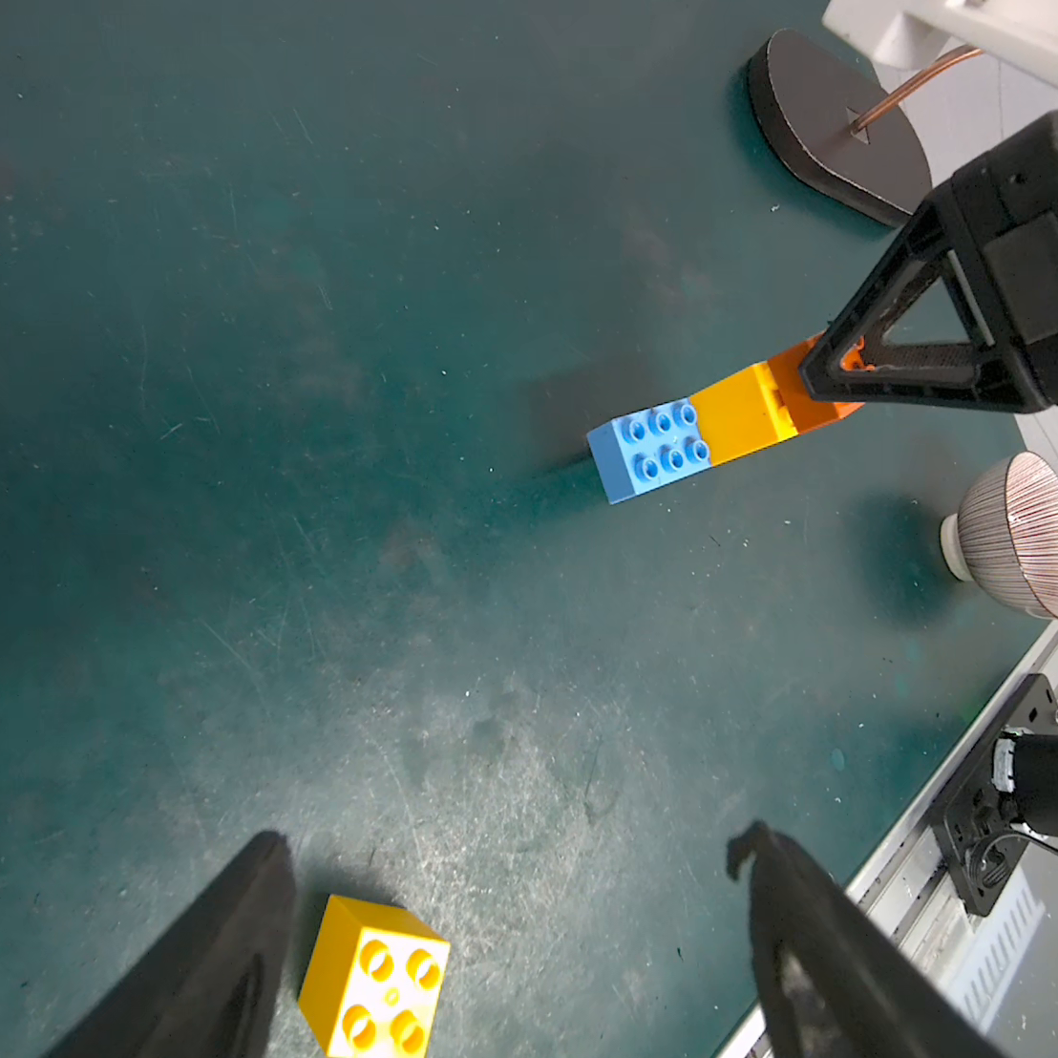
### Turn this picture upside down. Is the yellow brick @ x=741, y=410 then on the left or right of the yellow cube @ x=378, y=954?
Left.

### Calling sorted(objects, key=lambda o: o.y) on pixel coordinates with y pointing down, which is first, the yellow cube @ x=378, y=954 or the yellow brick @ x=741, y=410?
The yellow brick.

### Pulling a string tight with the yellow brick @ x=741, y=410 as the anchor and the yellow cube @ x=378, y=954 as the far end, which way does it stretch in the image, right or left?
Left.

